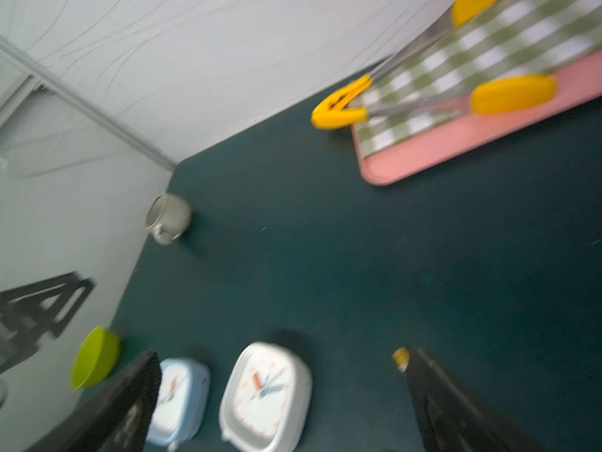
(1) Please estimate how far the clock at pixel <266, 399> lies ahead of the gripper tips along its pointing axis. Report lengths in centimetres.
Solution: 10.6 centimetres
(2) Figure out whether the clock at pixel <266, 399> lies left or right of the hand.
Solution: Left
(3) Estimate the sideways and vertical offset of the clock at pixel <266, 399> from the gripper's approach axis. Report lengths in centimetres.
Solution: Left 1.3 centimetres and down 20.0 centimetres
